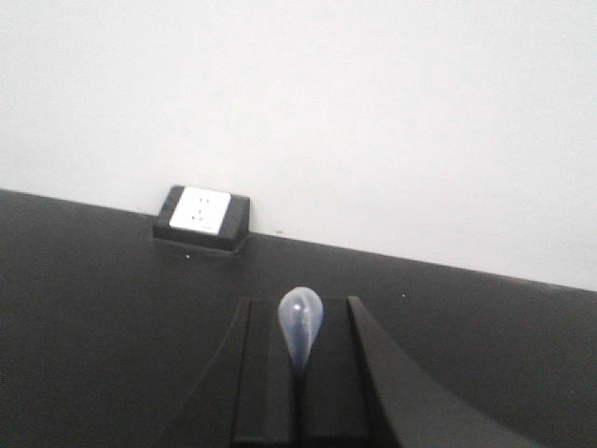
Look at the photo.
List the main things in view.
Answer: Power socket, black surface, white wall, dark gripper fingers, pale rounded tip
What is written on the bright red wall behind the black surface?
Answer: The wall is white, with no visible writing.
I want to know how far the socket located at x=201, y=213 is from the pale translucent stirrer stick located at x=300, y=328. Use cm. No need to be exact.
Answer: 70 cm
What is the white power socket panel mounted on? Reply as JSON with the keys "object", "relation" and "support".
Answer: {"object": "white power socket panel", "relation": "on", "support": "black sloped housing"}
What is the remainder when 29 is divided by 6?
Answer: The remainder is 5.
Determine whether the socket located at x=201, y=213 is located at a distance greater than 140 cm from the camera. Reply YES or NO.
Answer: NO
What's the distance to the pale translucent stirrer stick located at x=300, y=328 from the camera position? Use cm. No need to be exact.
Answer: 11 cm
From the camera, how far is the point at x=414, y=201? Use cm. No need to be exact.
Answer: 77 cm
